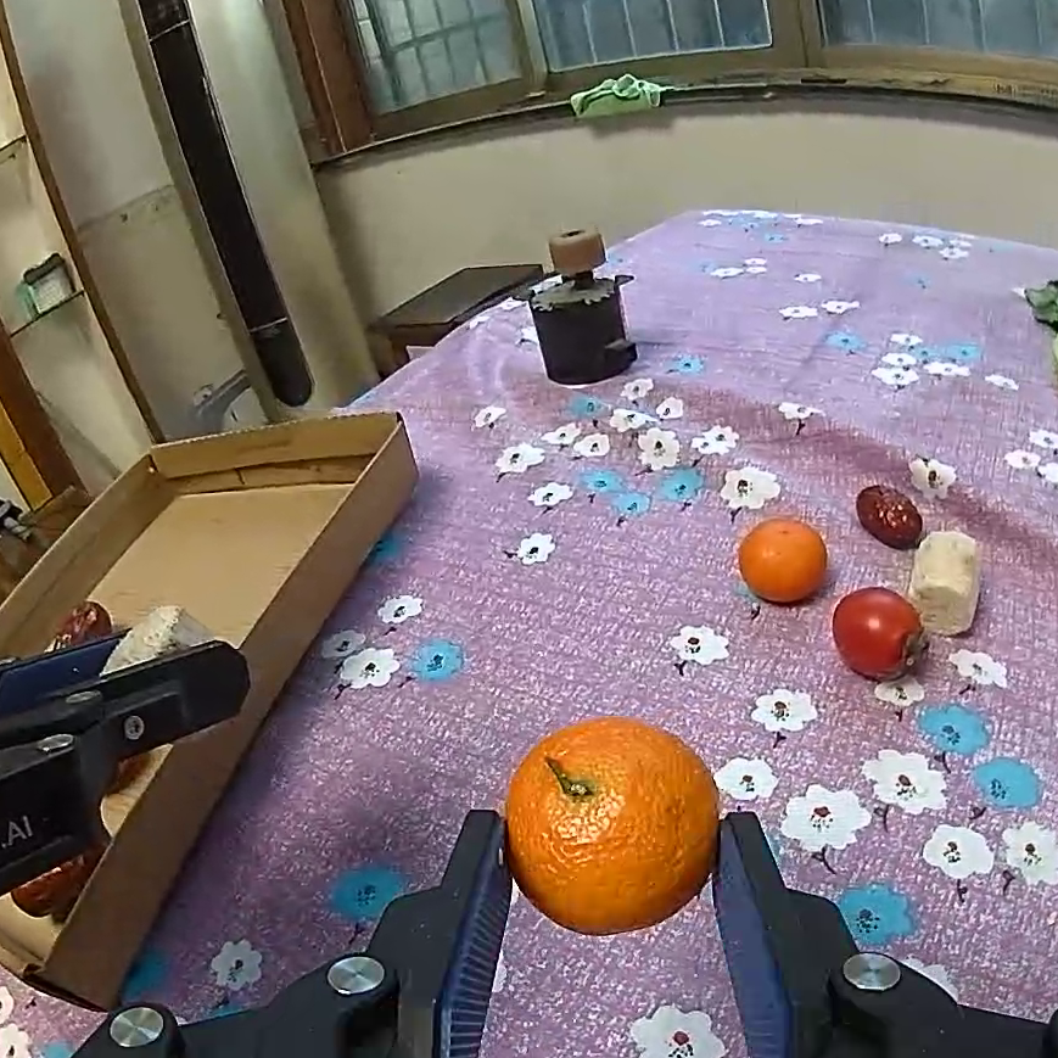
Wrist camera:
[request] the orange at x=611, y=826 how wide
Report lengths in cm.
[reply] about 3.3 cm
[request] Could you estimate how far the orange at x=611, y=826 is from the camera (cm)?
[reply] about 10.6 cm
